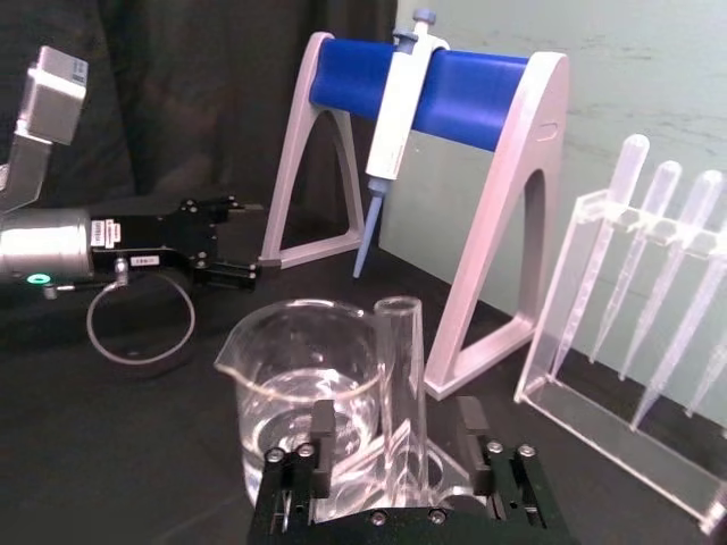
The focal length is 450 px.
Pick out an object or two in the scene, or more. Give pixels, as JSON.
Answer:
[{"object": "test tube", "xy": [402, 380]}]

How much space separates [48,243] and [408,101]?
298 millimetres

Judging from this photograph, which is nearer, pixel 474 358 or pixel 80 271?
pixel 80 271

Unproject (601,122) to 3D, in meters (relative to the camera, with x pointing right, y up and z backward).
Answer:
(0.355, 0.226, -0.661)

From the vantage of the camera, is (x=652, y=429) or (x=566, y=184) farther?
(x=566, y=184)

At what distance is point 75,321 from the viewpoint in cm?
45.0

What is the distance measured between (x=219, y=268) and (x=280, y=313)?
0.380ft

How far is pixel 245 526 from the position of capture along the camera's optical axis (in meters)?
0.28

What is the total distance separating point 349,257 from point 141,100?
42.4cm

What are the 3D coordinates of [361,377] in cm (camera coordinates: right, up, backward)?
(-0.1, -7.2, -30.7)

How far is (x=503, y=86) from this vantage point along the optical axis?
1.092ft

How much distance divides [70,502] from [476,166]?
2.547 feet

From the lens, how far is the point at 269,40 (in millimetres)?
779

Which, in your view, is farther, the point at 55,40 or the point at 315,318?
the point at 55,40

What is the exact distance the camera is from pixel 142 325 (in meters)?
0.45

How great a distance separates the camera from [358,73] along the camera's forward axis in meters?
0.45

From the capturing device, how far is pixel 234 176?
872 millimetres

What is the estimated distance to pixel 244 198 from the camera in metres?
0.81
